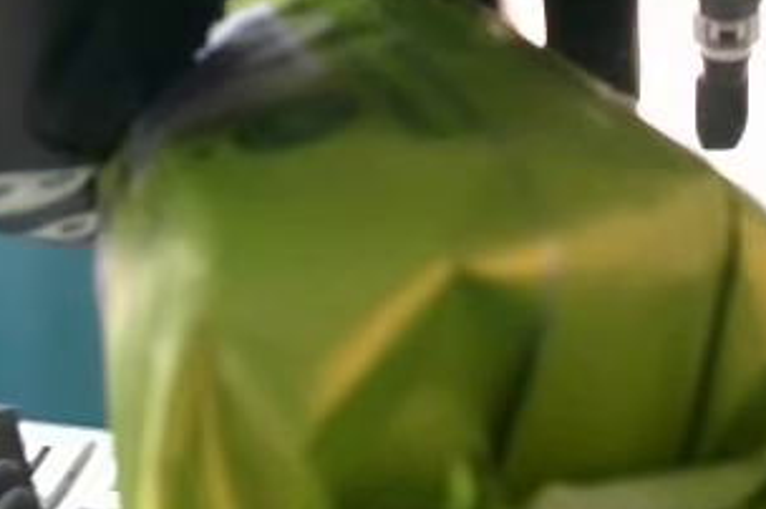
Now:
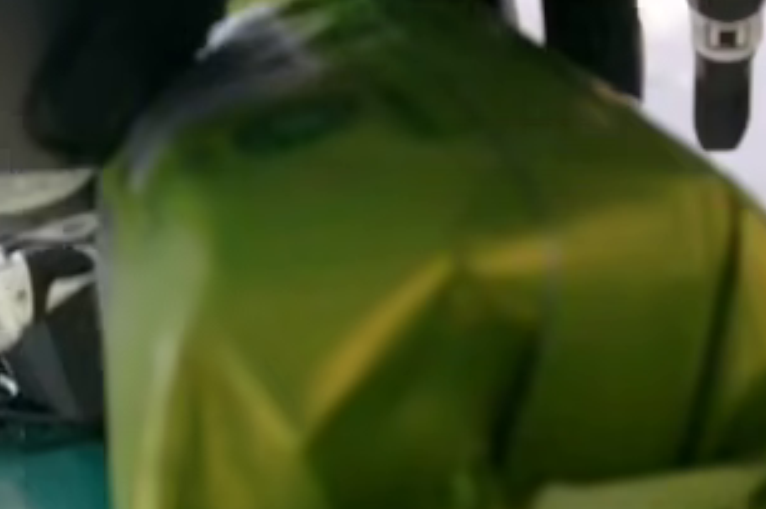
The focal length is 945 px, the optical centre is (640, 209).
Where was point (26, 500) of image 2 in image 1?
out of view
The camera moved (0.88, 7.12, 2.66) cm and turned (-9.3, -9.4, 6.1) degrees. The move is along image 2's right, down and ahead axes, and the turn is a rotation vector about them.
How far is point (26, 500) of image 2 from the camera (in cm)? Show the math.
Same point in image 1: out of view, so can't triangulate
Depth by eye ≈ 41.1 cm
